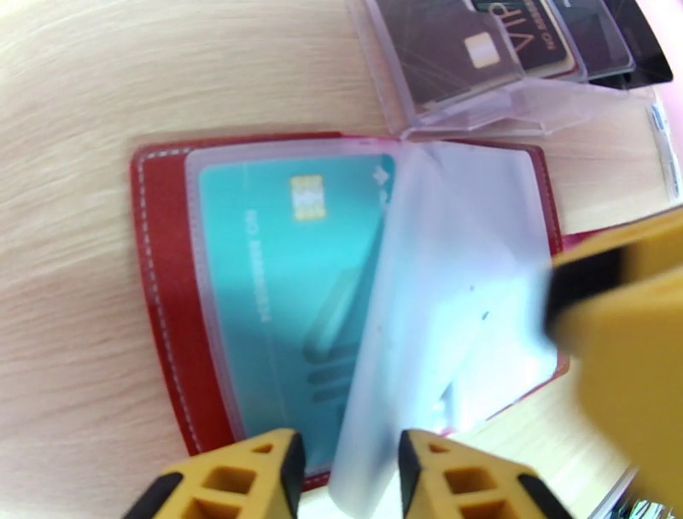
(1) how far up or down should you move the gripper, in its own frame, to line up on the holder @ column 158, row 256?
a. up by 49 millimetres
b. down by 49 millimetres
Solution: a
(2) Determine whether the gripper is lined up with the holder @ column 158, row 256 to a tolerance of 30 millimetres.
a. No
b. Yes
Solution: a
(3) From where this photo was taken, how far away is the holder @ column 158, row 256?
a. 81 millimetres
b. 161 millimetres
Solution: a
